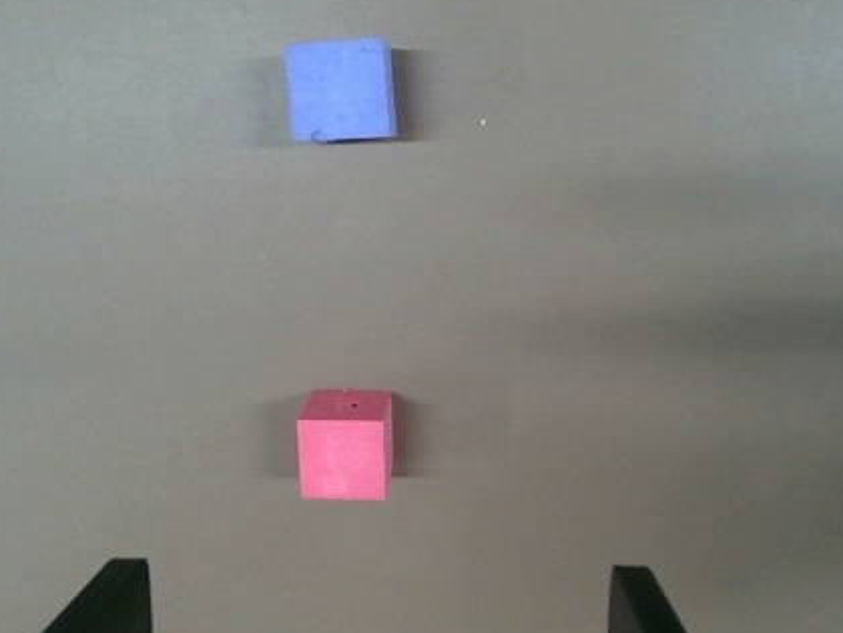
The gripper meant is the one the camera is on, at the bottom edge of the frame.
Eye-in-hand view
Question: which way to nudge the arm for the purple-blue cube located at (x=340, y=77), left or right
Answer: left

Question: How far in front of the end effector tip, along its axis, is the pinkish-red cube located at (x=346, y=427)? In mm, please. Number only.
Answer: 366

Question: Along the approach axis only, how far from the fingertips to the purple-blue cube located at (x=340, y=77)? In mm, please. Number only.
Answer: 326

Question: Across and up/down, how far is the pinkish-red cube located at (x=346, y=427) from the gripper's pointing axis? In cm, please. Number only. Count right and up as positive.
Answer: (-4.7, -4.6)

